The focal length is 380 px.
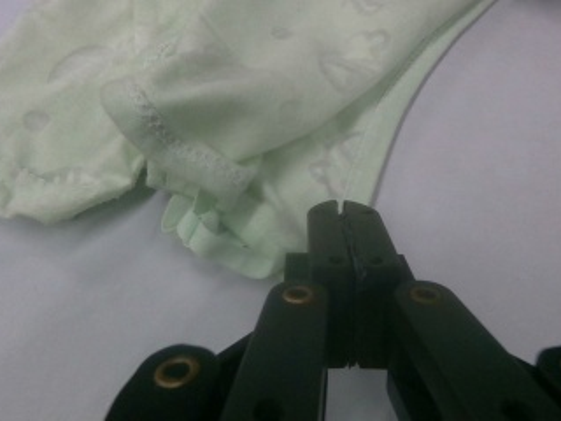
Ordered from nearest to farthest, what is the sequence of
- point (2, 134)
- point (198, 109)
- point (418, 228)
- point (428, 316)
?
point (428, 316)
point (198, 109)
point (418, 228)
point (2, 134)

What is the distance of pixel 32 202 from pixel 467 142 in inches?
5.72

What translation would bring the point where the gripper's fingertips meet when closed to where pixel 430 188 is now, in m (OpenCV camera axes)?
(0.032, -0.015, 0.008)

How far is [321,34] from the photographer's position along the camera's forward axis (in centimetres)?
12.9

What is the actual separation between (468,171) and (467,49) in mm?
56

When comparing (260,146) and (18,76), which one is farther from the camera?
(18,76)

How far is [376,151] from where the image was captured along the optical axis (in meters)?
0.112

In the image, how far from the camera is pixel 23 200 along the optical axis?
0.128m

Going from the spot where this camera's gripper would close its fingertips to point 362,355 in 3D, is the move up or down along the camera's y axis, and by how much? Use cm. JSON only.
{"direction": "down", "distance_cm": 2.3}

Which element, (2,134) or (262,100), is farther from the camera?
(2,134)

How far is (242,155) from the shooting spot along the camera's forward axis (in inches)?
3.87

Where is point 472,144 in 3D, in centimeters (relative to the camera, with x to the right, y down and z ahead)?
(6.6, -2.3, 12.6)

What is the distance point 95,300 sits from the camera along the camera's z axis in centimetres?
11.4

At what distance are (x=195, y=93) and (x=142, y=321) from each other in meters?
0.065

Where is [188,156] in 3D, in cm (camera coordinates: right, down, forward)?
(-2.1, -1.3, 9.1)

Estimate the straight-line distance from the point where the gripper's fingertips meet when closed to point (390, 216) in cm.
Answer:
1.9

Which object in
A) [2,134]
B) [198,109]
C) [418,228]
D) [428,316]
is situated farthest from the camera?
[2,134]

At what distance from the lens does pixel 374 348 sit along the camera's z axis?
0.257 ft

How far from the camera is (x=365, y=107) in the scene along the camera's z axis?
12.1 centimetres

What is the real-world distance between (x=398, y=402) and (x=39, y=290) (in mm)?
105

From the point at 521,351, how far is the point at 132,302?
11.0 centimetres

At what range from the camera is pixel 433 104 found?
134mm

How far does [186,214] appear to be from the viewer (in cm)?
9.7

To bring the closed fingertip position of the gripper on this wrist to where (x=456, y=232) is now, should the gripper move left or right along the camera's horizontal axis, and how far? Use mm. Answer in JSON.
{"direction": "right", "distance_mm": 38}

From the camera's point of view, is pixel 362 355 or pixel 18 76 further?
pixel 18 76

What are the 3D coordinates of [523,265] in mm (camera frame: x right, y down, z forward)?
(73, 16, 109)
